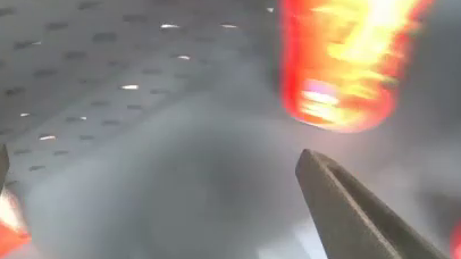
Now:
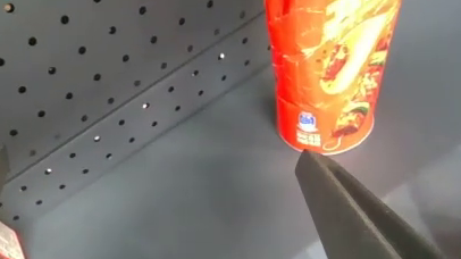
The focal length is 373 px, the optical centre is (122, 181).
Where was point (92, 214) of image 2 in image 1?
[90, 181]
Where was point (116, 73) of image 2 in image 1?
[120, 33]
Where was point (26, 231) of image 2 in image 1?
[25, 196]
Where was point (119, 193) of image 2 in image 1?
[118, 161]
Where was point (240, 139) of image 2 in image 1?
[245, 110]
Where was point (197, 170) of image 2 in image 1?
[199, 141]
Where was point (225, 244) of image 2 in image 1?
[224, 217]
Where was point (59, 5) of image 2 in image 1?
out of view
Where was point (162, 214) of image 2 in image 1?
[162, 184]
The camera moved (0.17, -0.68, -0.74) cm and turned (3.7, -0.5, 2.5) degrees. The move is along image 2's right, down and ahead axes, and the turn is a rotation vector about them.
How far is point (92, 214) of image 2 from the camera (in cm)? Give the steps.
Same point in image 1: (90, 181)
Lens distortion: small
Without the rotation = (90, 181) rotated by (-3.7, 0.5, -2.5) degrees = (94, 206)
Parallax in y = 206 - 214 = -8 px, too small to triangulate
Depth by eye: about 32.2 cm
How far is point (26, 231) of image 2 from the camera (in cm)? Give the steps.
Same point in image 1: (25, 196)
Lens distortion: small
Without the rotation = (25, 196) rotated by (-3.7, 0.5, -2.5) degrees = (29, 224)
Parallax in y = 224 - 231 = -7 px, too small to triangulate
Depth by eye: about 33.7 cm
